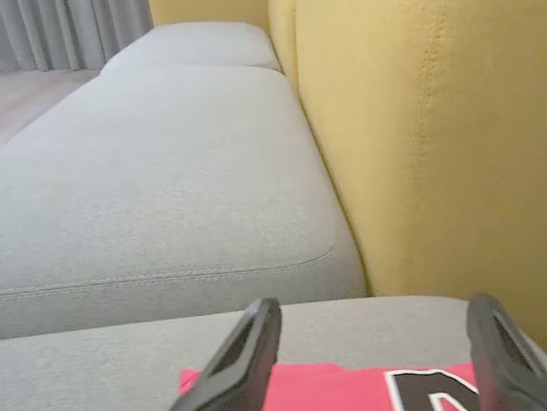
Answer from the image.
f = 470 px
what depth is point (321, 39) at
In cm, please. 90.7 centimeters
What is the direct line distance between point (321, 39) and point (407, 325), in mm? 674 millimeters
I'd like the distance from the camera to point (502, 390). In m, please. 0.072 meters
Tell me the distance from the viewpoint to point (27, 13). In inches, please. 133.3 inches
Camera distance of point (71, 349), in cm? 36.4 centimeters
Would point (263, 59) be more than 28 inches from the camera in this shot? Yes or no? yes
